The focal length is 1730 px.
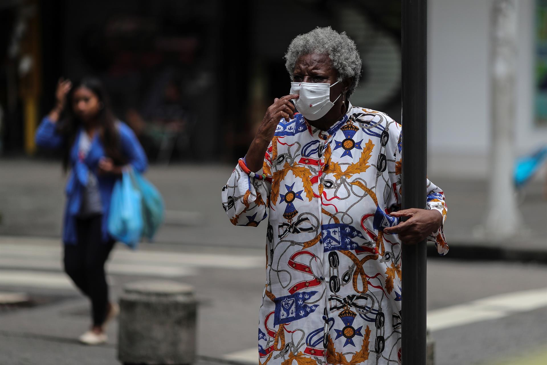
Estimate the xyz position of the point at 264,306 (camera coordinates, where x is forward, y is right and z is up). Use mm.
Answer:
(6234, -31, -444)

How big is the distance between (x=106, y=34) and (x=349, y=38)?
39.4 m

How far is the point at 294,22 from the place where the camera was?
43187 mm

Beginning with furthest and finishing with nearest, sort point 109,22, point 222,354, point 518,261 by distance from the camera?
point 109,22 → point 518,261 → point 222,354

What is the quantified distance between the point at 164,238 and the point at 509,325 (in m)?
10.7

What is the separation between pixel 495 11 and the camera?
71.9 ft

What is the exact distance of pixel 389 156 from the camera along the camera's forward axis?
6160 mm

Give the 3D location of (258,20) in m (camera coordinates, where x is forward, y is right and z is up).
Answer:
(43.91, -0.38, 4.09)

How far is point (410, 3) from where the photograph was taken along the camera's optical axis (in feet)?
19.1

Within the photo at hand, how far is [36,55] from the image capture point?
151 feet

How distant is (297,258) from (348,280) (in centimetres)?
20

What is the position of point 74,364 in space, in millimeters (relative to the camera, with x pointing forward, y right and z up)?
(11047, -1269, -1158)

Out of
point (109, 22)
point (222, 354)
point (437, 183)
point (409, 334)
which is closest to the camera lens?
point (409, 334)

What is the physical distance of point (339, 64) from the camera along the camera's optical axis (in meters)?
6.19

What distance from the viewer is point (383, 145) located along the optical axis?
20.2 ft

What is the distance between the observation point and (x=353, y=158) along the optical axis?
20.0 feet

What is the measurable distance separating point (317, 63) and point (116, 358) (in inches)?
215

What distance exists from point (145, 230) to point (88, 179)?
66cm

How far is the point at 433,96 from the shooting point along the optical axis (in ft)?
127

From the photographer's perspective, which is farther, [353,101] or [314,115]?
[353,101]

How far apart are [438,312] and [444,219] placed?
8.78 m

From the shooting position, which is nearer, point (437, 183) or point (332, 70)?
point (332, 70)

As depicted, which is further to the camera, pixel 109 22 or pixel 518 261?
pixel 109 22
